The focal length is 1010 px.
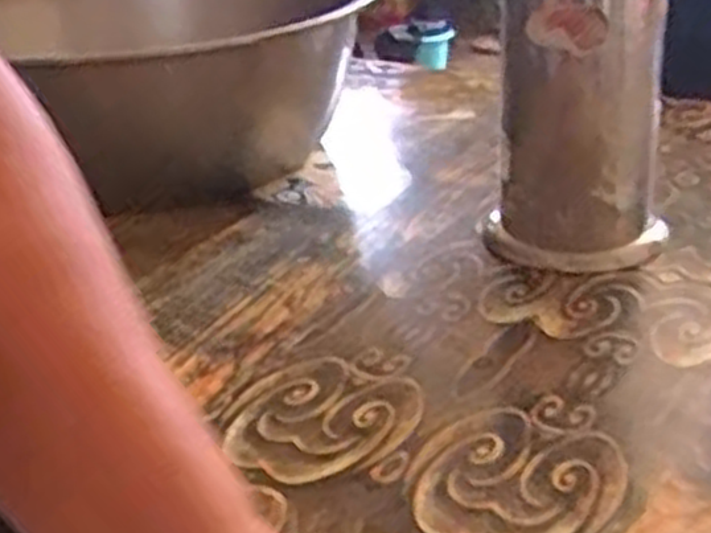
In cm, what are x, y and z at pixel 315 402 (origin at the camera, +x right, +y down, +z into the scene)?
(-2.0, 6.8, 51.2)

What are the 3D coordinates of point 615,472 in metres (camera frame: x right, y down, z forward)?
(0.115, 0.091, 0.442)

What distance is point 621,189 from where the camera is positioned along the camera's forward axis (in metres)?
0.667

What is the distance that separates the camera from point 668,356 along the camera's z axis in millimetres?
527

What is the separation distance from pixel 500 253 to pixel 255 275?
0.515ft

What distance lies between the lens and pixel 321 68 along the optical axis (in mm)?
806

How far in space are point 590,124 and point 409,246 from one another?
0.460ft

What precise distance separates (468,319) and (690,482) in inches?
7.10

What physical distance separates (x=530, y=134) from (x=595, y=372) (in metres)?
0.189

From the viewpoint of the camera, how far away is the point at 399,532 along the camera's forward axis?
0.417 meters

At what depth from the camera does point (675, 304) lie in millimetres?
574

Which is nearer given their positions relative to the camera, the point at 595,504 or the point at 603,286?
the point at 595,504

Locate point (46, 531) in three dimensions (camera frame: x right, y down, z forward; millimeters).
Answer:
(-93, 80, 314)

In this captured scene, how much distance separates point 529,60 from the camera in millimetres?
611

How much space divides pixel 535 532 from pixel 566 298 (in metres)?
0.208

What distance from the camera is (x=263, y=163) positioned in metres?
0.775

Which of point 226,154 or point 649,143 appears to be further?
point 226,154

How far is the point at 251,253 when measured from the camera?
0.679 m

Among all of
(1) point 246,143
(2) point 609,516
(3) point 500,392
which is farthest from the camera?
(1) point 246,143

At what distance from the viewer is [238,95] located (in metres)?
0.751

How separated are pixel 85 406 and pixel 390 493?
0.170 meters

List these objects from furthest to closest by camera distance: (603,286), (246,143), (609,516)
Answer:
(246,143), (603,286), (609,516)

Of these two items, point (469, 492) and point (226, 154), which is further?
point (226, 154)
